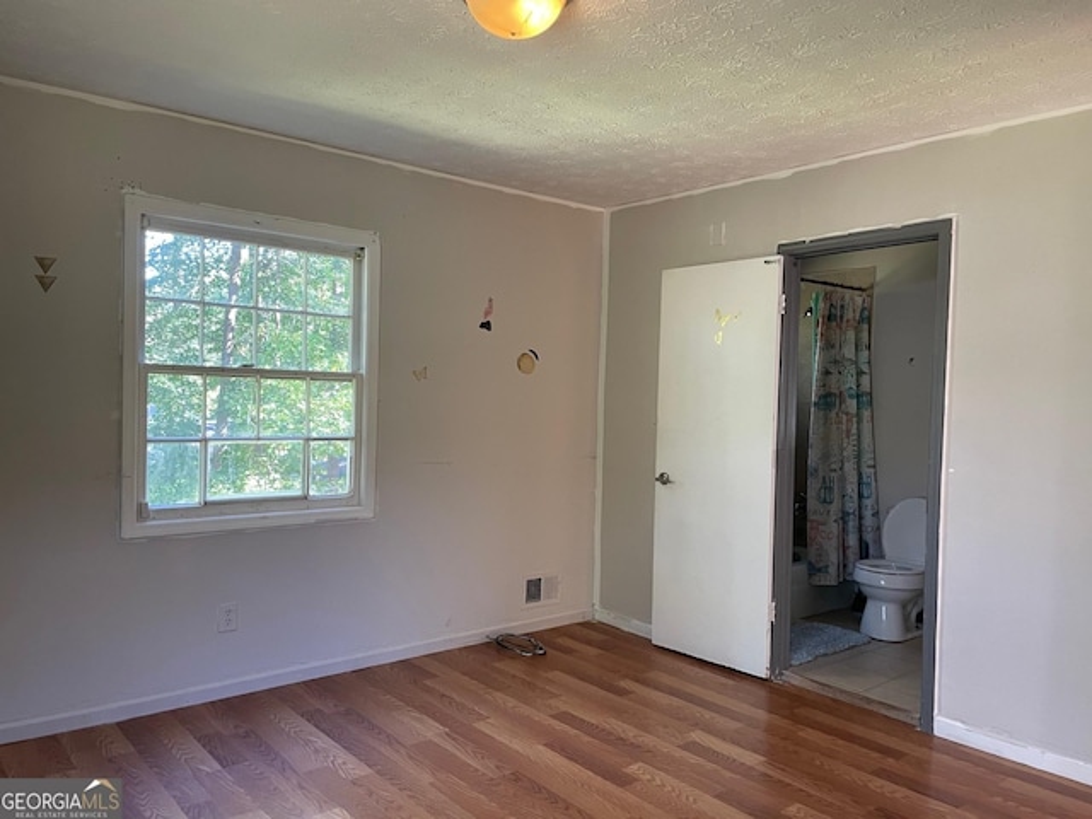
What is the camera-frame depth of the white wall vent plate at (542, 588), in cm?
457.4
